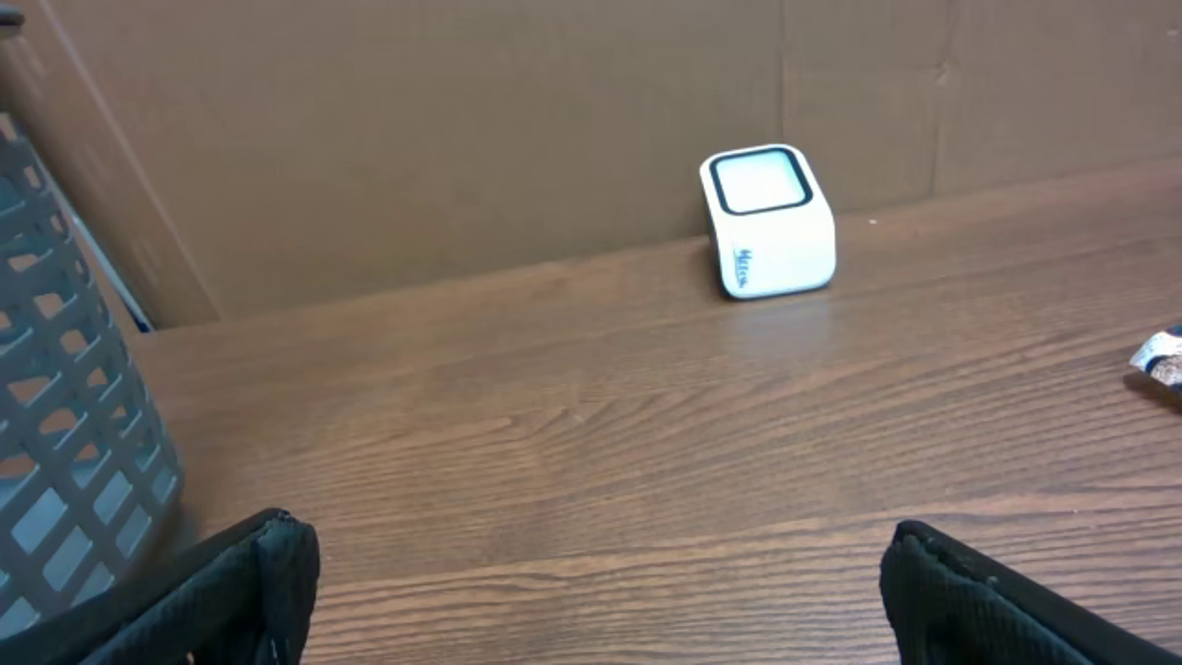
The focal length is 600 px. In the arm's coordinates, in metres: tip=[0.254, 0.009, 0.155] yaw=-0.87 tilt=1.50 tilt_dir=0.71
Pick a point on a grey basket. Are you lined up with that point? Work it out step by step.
Grey basket: pixel (93, 479)
Where the gripper would land if lowered straight down: below the picture
Offset right in the picture: about -0.250 m
Offset up in the picture: about 0.139 m
Picture right, in the arm's axes = (cos(yaw), sin(yaw)) = (cos(-0.87), sin(-0.87)) = (0.645, -0.764)
Picture up, in the arm's axes = (-sin(yaw), cos(yaw)) = (0.764, 0.645)
Move = offset right * picture right + offset up * picture up = -0.250 * (0.645, -0.764) + 0.139 * (0.764, 0.645) = (-0.055, 0.281) m
Goal = tip + move = (0.254, 0.009) + (-0.055, 0.281) = (0.199, 0.290) m
Length of the move = sqrt((-0.055)^2 + 0.281^2) = 0.286 m
Lined up (within 0.02 m)? 0.286 >= 0.02, so no
